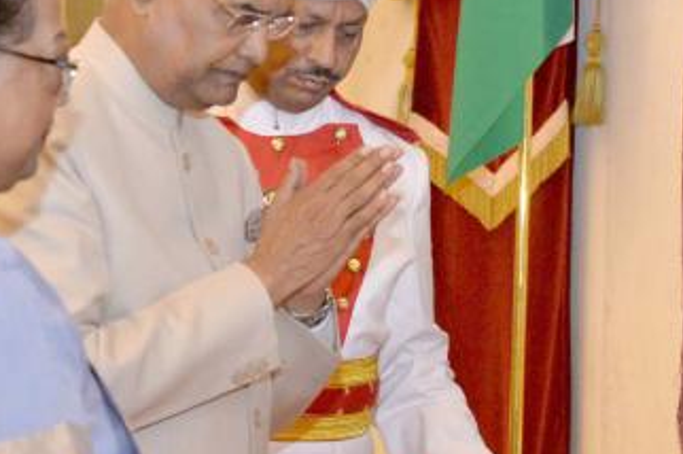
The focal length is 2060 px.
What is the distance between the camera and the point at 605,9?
548cm

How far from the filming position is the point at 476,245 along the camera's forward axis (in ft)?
18.7

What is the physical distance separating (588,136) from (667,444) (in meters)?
0.88

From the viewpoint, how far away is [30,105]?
7.12 feet

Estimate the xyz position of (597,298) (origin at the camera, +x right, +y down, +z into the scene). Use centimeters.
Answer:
(69, 19, 551)

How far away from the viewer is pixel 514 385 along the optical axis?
17.3 ft

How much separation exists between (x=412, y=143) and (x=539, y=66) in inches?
42.5

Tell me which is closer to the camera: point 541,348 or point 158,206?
point 158,206

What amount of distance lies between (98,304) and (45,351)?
0.83 metres

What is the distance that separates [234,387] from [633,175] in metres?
2.68

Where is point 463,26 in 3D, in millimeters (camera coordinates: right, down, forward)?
(305, -500, 5145)

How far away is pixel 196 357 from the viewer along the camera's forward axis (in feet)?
9.22

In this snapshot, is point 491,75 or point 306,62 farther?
point 491,75

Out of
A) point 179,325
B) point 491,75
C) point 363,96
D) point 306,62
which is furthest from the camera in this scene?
point 363,96

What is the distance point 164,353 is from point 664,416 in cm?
269

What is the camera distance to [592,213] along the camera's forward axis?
5536 mm

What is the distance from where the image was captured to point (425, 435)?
3986 millimetres

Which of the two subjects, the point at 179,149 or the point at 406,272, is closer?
the point at 179,149

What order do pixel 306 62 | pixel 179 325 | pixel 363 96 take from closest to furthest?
1. pixel 179 325
2. pixel 306 62
3. pixel 363 96

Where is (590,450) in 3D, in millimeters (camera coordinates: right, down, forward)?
(671, 602, 5505)

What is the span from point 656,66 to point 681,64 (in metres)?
0.10

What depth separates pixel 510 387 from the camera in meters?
5.44

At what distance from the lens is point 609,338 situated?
5.47 m
